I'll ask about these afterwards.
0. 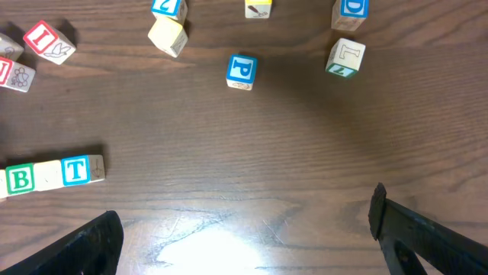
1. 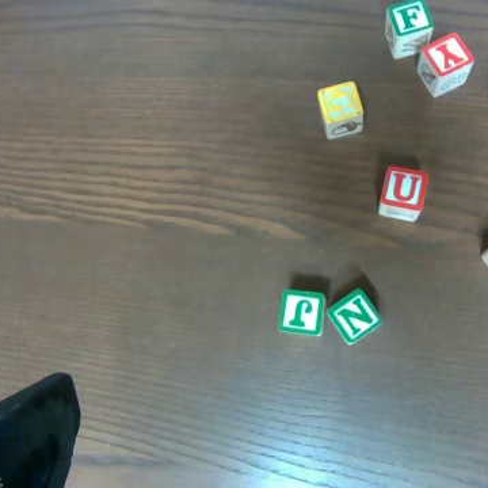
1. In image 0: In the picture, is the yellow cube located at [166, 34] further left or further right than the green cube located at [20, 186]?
Right.
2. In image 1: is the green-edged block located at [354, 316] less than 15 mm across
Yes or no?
No.
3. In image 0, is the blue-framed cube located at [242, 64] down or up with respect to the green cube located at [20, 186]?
Up.
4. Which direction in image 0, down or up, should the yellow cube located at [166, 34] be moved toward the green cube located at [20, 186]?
Down.
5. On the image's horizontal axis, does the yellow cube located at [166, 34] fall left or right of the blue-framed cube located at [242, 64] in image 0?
Left.
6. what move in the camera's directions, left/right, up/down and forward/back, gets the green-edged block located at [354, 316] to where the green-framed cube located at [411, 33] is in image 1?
Right: 52 mm, up: 218 mm, forward: 39 mm.
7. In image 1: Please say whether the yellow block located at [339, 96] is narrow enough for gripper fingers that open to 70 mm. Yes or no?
Yes.
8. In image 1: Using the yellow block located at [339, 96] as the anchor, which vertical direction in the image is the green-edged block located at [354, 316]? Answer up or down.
Down.
